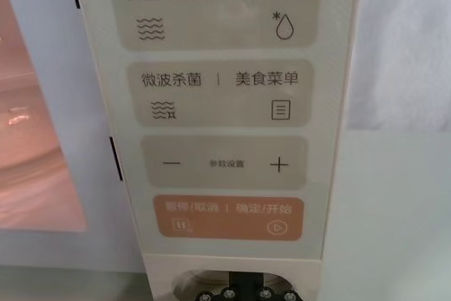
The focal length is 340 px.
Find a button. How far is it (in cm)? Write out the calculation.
Position in the image: (248, 162)
Endpoints: (146, 163), (306, 163)
Size in the image = 306 - 146 = 160 px
Physical size: about 5.7 cm
Distance = focal length * physical size / size in the image = 340 * 5.7 / 160 = 12.1 cm
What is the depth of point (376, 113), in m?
0.43
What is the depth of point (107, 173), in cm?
14.6
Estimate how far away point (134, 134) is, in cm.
11.9
